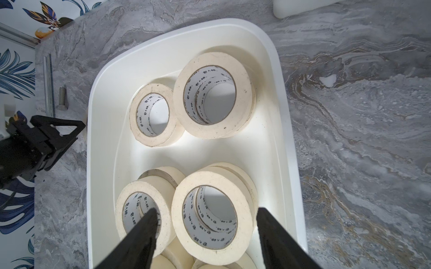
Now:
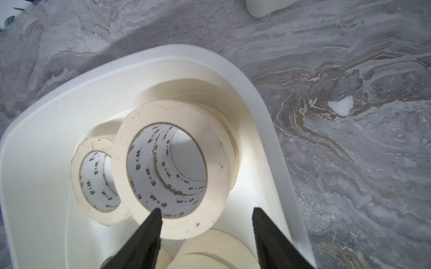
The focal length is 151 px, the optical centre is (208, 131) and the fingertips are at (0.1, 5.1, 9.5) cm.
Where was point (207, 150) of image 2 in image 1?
[238, 81]
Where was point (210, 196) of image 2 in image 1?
[235, 110]
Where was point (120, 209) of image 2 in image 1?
[163, 134]
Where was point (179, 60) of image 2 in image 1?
[231, 29]
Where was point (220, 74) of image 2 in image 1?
[256, 37]
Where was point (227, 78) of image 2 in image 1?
[260, 40]
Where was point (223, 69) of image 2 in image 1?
[259, 35]
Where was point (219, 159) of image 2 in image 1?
[245, 87]
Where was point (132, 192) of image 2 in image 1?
[184, 108]
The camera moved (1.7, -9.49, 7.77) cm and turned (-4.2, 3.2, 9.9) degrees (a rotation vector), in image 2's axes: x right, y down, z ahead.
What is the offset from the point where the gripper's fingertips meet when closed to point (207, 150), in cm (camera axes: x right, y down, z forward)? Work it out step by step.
Same point in image 1: (238, 81)
Lens distortion: small
Without the rotation = (238, 81) rotated by (4.2, -3.2, -9.9) degrees = (220, 65)
Shift in y = 65 - 150 = -85 px
Pixels from centre = 65 - 131 = -66 px
Depth = (focal length × move down - pixels from centre × move ahead) / shift = (151 × (-9.49) - (-66) × 7.77) / (-85) = (-1432.99 - (-512.82)) / (-85) = -920.17 / (-85) = 10.8 cm
Right of the camera = (x - centre x) × depth / focal length = (207 - 208) × 10.8 / 151 = -0.1 cm
Down from the camera = (y - centre y) × depth / focal length = (150 - 131) × 10.8 / 151 = 1.4 cm
Offset = (right, down, depth) - fingertips = (-0.1, 1.4, 10.8) - (0.1, 5.1, 9.5) = (-0.2, -3.7, 1.3) cm
Between the fingers? no
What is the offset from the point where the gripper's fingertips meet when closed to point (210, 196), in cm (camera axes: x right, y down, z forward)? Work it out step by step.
Same point in image 1: (235, 110)
Lens distortion: small
Without the rotation = (235, 110) rotated by (4.2, -3.2, -9.9) degrees = (222, 95)
Shift in y = 95 - 196 = -101 px
Pixels from centre = 95 - 131 = -36 px
Depth = (focal length × move down - pixels from centre × move ahead) / shift = (151 × (-9.49) - (-36) × 7.77) / (-101) = (-1432.99 - (-279.72)) / (-101) = -1153.27 / (-101) = 11.4 cm
Right of the camera ≈ 0.1 cm
Down from the camera ≈ 4.6 cm
Offset = (right, down, depth) - fingertips = (0.1, 4.6, 11.4) - (0.1, 5.1, 9.5) = (0.0, -0.5, 1.9) cm
Between the fingers? no
